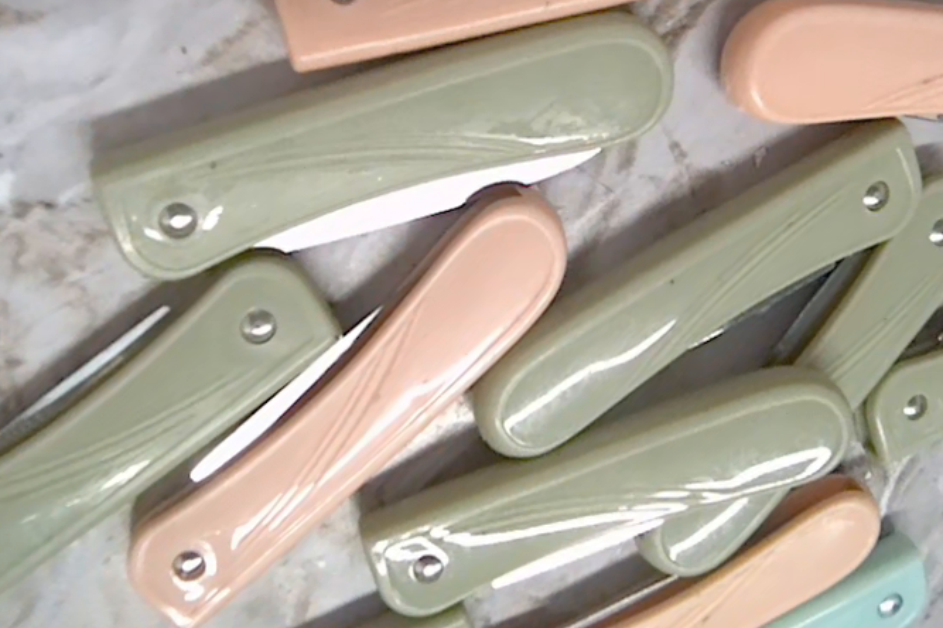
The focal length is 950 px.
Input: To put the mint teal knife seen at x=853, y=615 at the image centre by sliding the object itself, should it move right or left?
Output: Left
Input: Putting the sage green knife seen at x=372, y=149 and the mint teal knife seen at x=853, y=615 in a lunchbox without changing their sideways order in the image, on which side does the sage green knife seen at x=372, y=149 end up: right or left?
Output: Left
